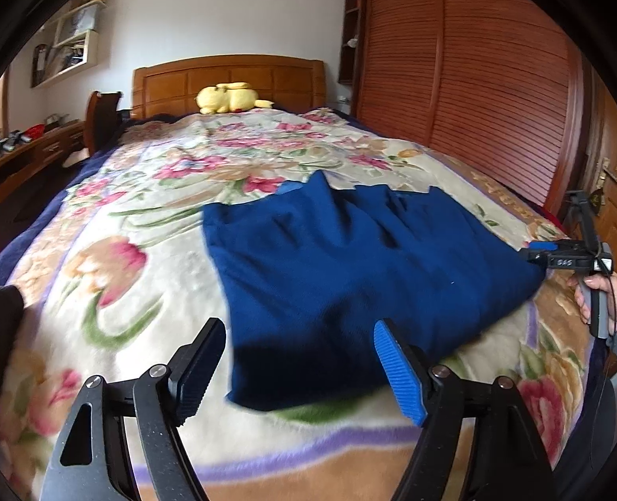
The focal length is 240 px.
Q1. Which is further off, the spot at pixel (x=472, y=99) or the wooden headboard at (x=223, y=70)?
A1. The wooden headboard at (x=223, y=70).

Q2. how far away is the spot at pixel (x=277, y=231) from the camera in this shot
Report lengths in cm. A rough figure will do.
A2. Roughly 27 cm.

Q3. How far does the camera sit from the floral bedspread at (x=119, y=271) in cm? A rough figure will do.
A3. Roughly 22 cm.

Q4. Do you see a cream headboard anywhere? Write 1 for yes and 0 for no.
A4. 0

